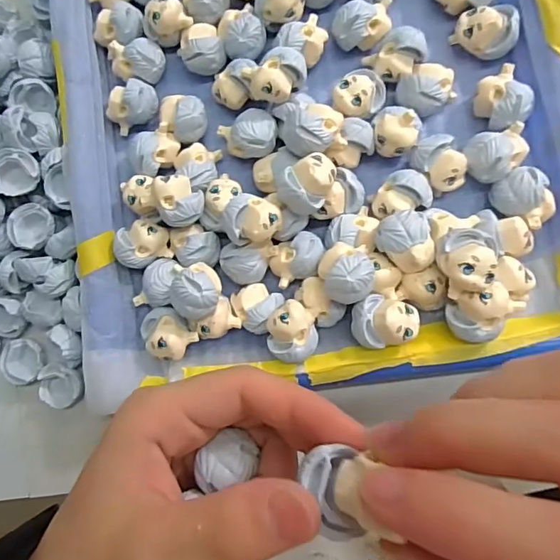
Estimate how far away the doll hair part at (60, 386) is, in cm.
25.5
